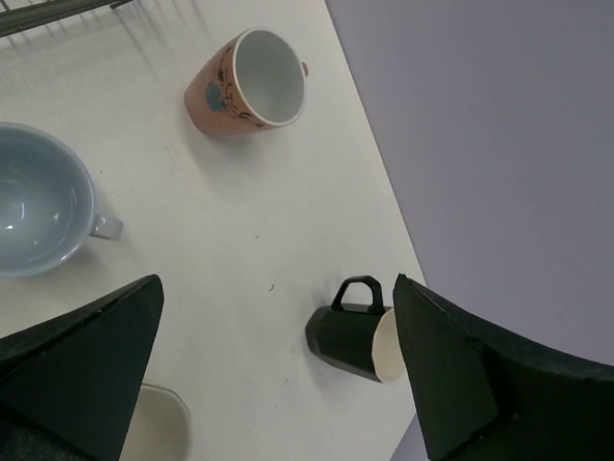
From the wrist camera, does the brown cup show up left or right of the gripper? Tell me briefly.
=> Looks like left.
is the light blue mug at pixel (24,193) on the gripper's right side
Write 1 for yes and 0 for no.
=> 0
Sideways adjustment for the black mug at pixel (352,336) (cm)? Tell me briefly.
=> Roughly 7.1 centimetres right.
Given the gripper's current pointing direction, how far ahead of the fingertips is the light blue mug at pixel (24,193) (cm)? Tell me briefly.
=> Around 11.8 centimetres to go.
